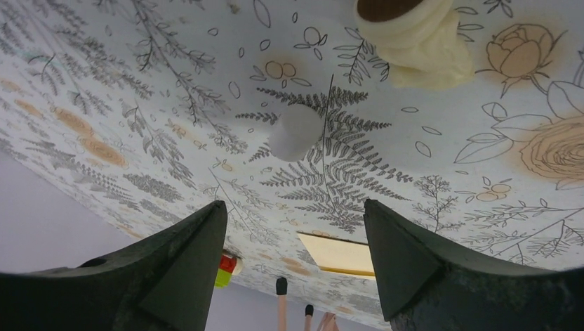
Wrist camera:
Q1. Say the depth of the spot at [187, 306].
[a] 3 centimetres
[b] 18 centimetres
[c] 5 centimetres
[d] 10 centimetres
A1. d

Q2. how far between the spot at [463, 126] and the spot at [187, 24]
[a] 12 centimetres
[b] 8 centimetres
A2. a

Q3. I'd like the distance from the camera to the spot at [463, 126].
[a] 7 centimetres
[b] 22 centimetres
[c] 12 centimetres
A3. c

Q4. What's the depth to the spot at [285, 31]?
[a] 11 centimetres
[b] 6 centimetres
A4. a

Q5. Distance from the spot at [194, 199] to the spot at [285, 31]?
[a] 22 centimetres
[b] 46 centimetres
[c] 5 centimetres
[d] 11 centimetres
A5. a

